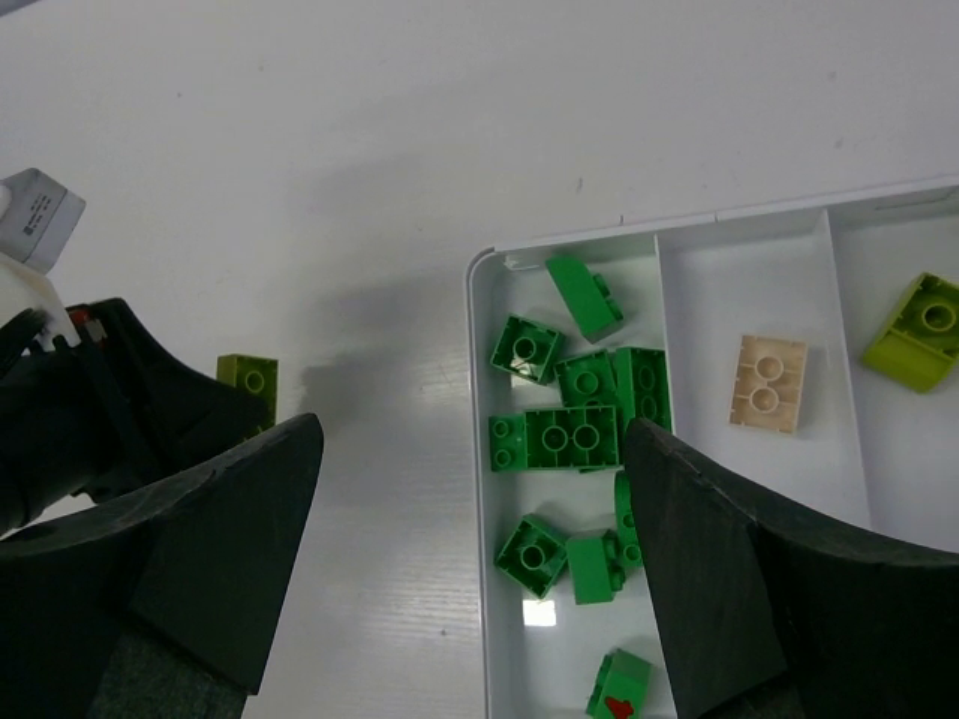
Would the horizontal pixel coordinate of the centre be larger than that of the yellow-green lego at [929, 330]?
no
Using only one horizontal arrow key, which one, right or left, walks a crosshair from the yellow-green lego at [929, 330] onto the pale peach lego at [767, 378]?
left
